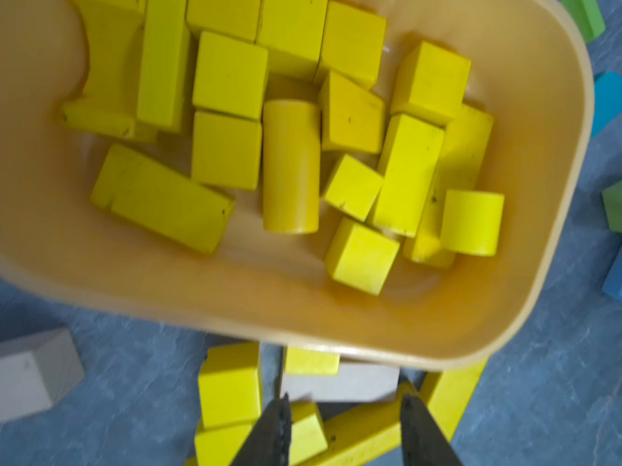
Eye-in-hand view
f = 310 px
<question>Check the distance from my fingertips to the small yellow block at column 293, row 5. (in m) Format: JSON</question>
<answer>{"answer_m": 0.158}</answer>
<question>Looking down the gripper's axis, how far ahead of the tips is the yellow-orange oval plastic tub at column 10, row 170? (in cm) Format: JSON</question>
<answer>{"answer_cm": 5.6}</answer>
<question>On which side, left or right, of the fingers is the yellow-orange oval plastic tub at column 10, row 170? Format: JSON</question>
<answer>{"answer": "left"}</answer>
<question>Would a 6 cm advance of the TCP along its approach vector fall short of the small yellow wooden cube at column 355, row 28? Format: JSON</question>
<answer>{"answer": true}</answer>
